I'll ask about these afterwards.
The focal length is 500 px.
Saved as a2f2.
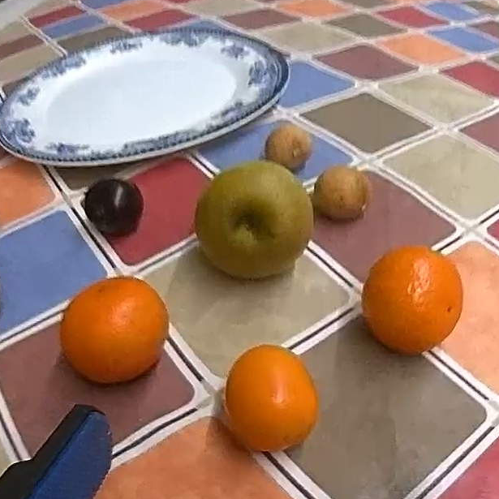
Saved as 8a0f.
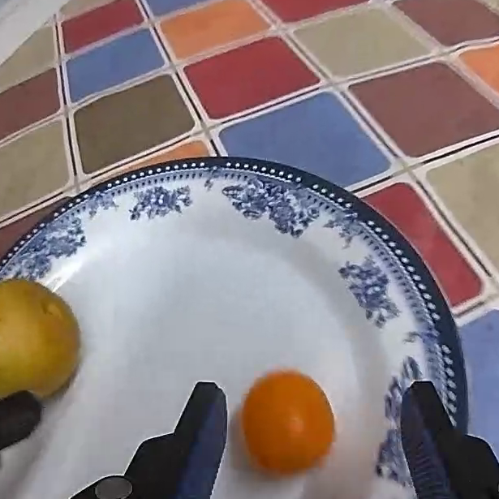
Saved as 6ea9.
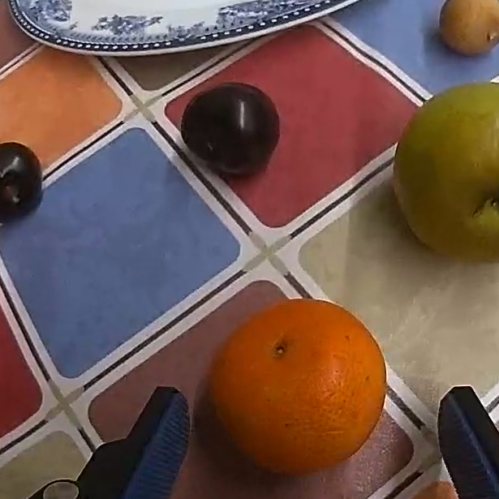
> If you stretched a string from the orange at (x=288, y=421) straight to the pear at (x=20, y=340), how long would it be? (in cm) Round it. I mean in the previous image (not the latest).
Just about 10 centimeters.
